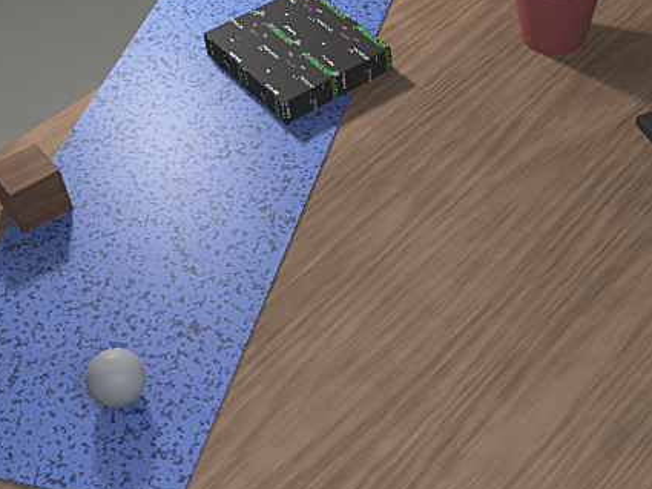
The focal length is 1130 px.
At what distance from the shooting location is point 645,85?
40.49 inches

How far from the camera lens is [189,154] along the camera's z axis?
1017 mm

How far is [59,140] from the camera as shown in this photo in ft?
3.44

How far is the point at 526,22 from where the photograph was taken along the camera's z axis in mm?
1053

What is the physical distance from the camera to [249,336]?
2.852 feet

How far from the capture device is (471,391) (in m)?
0.82

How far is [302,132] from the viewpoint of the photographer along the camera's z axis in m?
1.02

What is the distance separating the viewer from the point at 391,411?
812 millimetres

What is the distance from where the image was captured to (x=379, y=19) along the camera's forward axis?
113.0 centimetres
